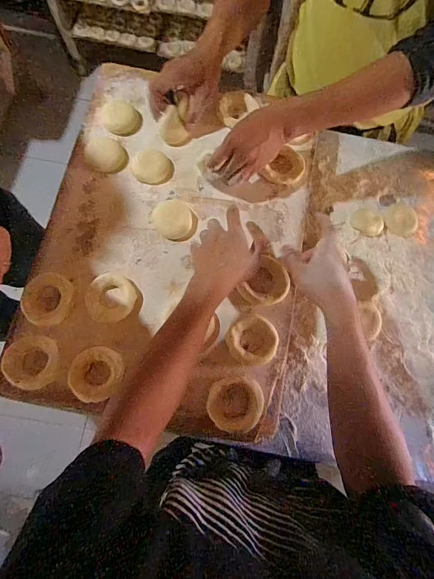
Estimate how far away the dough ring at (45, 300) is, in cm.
50.0
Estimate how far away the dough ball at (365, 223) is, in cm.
62.2
